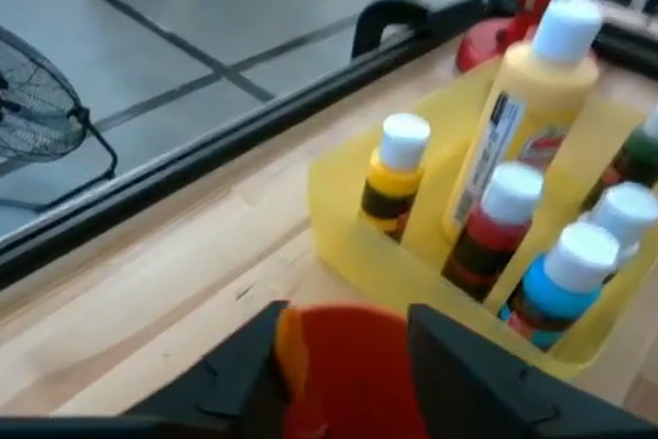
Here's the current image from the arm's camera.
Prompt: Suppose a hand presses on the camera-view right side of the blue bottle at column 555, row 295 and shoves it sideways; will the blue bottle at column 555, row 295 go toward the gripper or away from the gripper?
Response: toward the gripper

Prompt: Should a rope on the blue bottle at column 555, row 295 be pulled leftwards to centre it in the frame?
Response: yes

